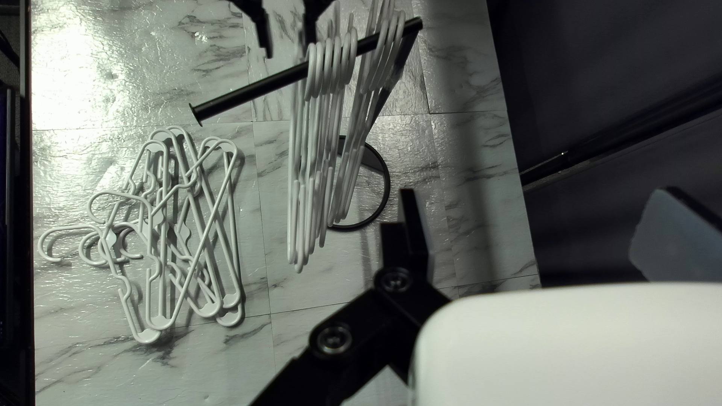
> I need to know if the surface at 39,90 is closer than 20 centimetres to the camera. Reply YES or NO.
NO
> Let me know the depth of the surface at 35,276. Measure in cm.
54 centimetres
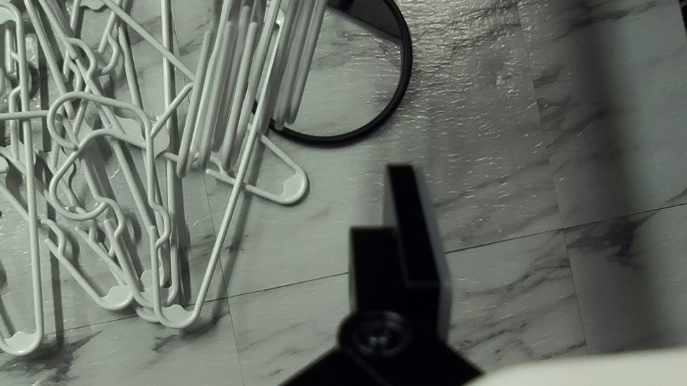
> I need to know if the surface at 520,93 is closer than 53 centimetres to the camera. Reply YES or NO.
NO
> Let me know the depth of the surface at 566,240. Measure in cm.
68 centimetres
